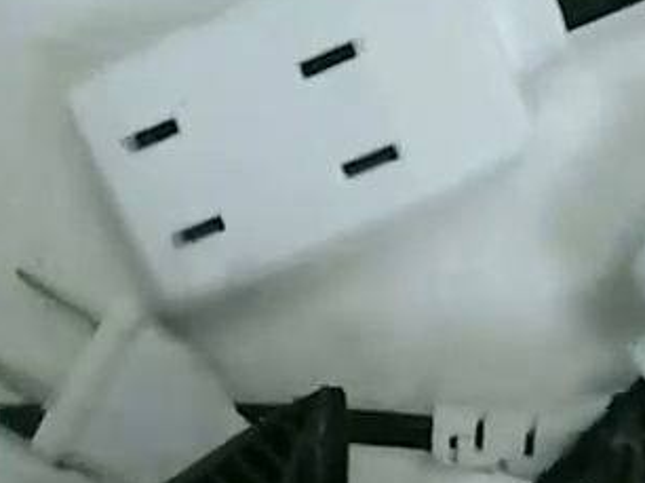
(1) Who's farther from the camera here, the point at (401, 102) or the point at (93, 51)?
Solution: The point at (93, 51) is further away.
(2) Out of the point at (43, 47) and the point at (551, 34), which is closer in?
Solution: The point at (551, 34) is nearer.
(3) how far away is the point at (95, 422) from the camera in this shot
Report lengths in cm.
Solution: Close to 14.3 cm.
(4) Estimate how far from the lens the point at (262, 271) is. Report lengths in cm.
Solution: The camera is 11.6 cm from the point at (262, 271).
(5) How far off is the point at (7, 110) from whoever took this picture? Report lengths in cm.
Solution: 13.5 cm from the camera.
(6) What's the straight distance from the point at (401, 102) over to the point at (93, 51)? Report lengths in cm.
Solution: Best guess: 4.6 cm.
